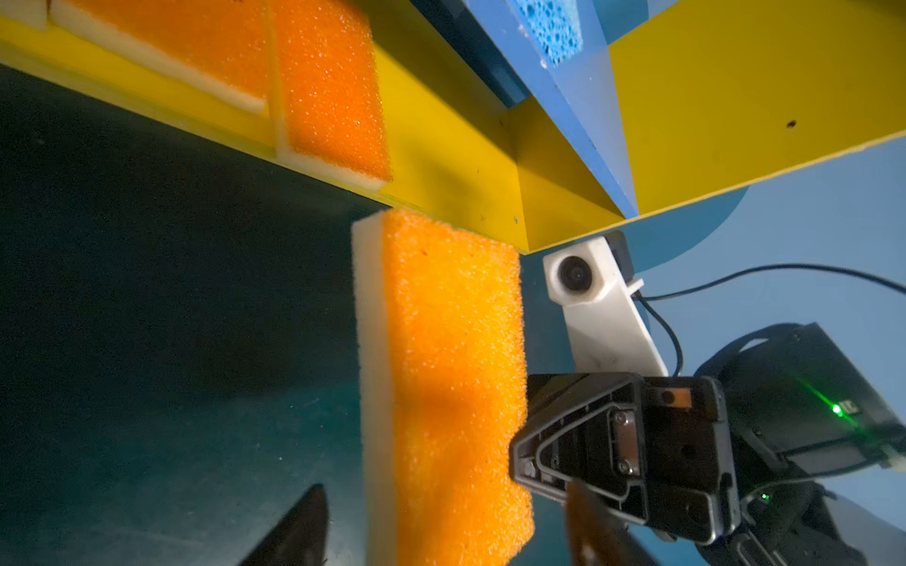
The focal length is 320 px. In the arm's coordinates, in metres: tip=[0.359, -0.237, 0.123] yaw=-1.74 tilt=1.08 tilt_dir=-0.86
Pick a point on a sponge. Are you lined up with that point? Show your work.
Sponge: pixel (450, 367)
Where the gripper would land if it went straight down: (428, 487)
Gap right in the image ≈ 0.005 m
Gap up in the image ≈ 0.034 m
Image right, in the arm's axes = (cos(yaw), sin(yaw)) = (cos(-1.74), sin(-1.74)) = (-0.168, -0.986)
Image up, in the arm's axes = (-sin(yaw), cos(yaw)) = (0.986, -0.168)
Move = gap right * image right + gap up * image up = 0.005 * (-0.168, -0.986) + 0.034 * (0.986, -0.168) = (0.033, -0.011) m
Target = tip + move = (0.359, -0.237) + (0.033, -0.011) = (0.392, -0.248) m
Length of the move = sqrt(0.033^2 + (-0.011)^2) = 0.035 m
Lined up (within 0.02 m)? 0.035 >= 0.02, so no
